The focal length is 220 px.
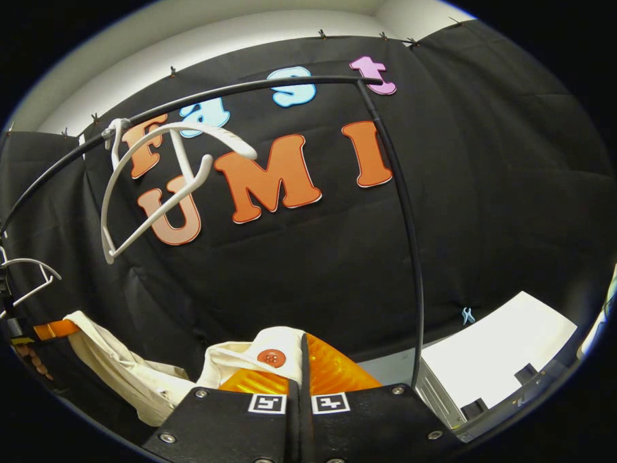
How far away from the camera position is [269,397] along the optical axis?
0.202ft

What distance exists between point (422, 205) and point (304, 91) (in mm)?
761

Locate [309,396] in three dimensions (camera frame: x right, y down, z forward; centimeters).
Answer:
(0.2, 7.9, 6.7)

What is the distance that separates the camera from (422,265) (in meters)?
0.922

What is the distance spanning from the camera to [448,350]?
0.495m

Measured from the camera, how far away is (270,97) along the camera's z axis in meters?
0.763

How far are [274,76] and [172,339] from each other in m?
1.496

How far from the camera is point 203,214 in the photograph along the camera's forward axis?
0.819m

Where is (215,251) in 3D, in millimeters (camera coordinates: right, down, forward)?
(-388, 95, 851)

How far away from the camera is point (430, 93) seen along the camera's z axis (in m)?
0.766

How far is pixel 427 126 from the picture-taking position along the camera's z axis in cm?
80.7

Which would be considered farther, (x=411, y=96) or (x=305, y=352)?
(x=411, y=96)

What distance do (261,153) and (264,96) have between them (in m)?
0.310

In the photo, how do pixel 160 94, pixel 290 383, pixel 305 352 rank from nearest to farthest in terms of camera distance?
pixel 290 383 → pixel 305 352 → pixel 160 94

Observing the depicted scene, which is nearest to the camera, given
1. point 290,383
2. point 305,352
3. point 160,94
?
point 290,383

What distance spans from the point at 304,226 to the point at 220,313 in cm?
61.7

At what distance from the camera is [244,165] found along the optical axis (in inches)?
31.54

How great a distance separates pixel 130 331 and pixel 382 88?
1.728 m

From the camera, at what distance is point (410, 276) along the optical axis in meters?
0.925

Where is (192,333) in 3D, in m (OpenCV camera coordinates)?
(-0.601, 0.606, 0.908)

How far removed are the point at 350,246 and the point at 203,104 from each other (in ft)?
3.147

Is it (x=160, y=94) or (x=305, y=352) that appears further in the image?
(x=160, y=94)

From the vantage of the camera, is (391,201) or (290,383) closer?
(290,383)
